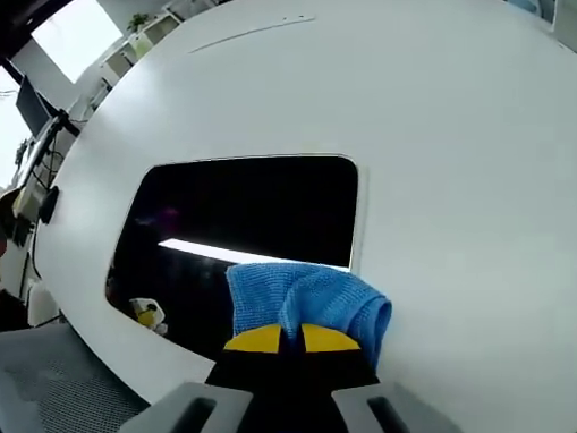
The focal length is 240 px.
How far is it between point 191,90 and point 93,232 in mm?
253

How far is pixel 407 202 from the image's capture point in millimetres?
146

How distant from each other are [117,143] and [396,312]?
45.5 centimetres

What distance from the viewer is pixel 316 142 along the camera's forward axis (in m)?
0.19

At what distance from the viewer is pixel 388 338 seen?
11.8 cm

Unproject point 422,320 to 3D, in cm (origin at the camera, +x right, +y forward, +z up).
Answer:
(8.0, 11.6, -6.1)

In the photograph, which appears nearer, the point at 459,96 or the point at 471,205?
the point at 471,205

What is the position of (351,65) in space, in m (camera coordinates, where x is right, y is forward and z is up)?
(0.075, 0.227, 0.174)

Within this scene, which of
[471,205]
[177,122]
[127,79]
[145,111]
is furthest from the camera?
[127,79]

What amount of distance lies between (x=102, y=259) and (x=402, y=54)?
43.7 centimetres

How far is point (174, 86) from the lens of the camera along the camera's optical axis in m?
0.34

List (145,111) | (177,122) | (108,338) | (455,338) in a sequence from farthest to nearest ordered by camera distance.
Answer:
(145,111), (177,122), (108,338), (455,338)

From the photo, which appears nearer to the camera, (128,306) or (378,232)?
(378,232)

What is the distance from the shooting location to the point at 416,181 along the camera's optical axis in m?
0.15

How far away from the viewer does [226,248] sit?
0.17 metres

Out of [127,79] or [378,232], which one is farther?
[127,79]

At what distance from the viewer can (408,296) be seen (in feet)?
0.40

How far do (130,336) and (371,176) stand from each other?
243mm

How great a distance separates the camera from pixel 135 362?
14.8 centimetres

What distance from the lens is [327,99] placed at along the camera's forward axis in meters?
0.21

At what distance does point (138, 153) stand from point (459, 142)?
0.37 meters

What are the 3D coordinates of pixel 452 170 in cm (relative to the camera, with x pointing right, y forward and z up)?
(12.4, 14.6, 3.4)

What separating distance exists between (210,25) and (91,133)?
46.4 centimetres
